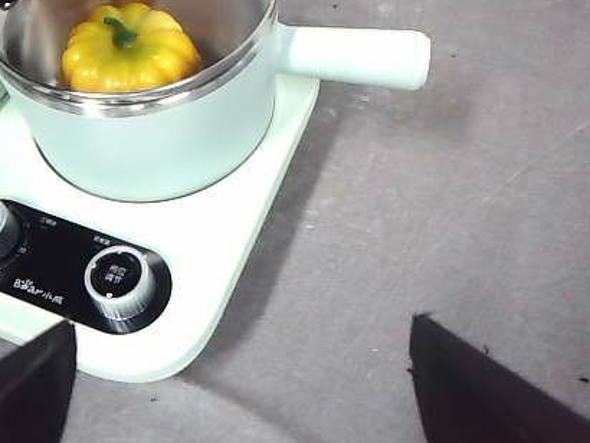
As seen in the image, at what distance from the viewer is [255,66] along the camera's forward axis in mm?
325

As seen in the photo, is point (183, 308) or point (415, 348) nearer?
point (415, 348)

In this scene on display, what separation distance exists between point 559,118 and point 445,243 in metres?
0.14

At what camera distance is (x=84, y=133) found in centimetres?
31.2

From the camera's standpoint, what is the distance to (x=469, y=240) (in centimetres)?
42.4

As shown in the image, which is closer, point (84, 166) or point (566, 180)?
point (84, 166)

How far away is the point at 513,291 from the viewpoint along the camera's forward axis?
1.337 ft

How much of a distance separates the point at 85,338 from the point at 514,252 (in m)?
0.26

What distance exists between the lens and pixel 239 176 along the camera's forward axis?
378mm

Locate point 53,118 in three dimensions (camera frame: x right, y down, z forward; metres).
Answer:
(-0.118, -0.050, 0.308)

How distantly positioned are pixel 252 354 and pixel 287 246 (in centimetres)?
7.4

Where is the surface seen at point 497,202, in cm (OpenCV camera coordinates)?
(13.2, -1.3, 43.8)

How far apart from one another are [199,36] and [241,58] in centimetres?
9.0

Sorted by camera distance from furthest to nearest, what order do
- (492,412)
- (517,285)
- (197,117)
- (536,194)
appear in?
1. (536,194)
2. (517,285)
3. (197,117)
4. (492,412)

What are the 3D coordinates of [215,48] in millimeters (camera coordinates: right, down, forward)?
(-48, -105, 385)

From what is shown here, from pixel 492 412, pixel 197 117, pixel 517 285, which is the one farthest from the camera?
pixel 517 285

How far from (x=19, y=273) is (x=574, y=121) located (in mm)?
381

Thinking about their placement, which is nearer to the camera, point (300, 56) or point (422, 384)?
point (422, 384)

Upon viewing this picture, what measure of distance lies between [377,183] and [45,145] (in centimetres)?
21.6

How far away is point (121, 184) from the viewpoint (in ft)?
1.15

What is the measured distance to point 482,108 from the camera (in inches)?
18.81

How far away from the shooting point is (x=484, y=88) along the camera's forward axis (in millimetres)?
487

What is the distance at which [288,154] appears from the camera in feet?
1.29
